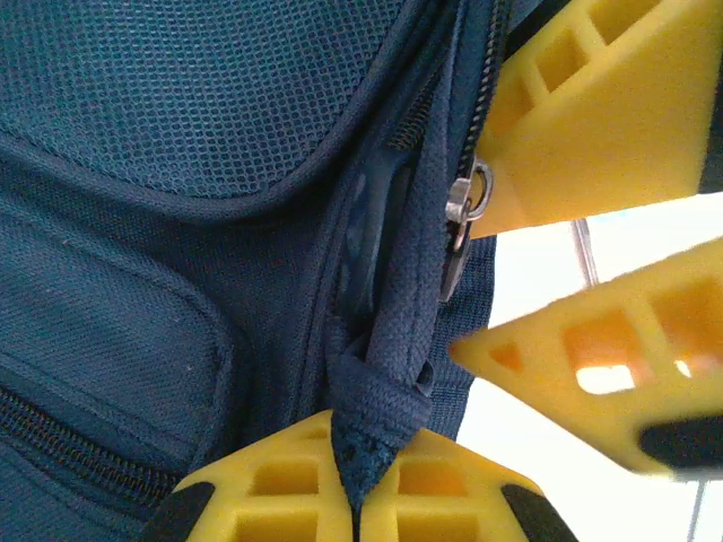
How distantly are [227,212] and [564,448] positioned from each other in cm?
24.0

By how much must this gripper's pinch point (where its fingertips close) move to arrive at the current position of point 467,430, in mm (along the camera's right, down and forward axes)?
(58, 47, 138)

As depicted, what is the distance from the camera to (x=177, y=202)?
9.9 cm

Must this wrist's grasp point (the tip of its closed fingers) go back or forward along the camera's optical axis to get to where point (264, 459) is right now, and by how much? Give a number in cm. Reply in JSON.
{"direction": "back", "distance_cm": 2.3}

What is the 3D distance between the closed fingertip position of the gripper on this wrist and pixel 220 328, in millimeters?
44

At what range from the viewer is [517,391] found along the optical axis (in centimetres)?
7.0

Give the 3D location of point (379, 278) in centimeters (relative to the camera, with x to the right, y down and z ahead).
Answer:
(0.4, 0.1, 7.3)

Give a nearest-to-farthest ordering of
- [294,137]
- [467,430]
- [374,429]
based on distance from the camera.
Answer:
[374,429]
[294,137]
[467,430]

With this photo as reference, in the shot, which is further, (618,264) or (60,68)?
(618,264)

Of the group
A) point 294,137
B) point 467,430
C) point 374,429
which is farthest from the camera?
point 467,430

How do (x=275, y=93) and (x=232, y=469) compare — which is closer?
(x=232, y=469)

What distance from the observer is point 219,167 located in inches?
3.86

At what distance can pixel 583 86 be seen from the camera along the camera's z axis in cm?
7.5

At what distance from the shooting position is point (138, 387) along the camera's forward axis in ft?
0.384

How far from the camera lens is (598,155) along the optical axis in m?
0.089

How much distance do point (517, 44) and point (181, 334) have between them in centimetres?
10.0

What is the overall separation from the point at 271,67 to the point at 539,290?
0.683 ft

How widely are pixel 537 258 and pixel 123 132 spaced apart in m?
0.225

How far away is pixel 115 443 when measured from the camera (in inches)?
4.65

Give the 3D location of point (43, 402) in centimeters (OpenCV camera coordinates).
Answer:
(-8.5, 3.5, 12.1)

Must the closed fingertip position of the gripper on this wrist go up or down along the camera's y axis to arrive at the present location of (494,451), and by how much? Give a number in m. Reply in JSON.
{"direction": "down", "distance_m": 0.060}

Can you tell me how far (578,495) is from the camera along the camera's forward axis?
25.0 centimetres

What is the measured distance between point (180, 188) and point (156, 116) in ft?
0.056

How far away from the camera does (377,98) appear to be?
0.319 feet

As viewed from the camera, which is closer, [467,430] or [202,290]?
[202,290]

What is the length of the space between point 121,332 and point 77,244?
25 millimetres

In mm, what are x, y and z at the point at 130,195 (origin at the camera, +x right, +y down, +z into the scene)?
(-51, -18, 100)
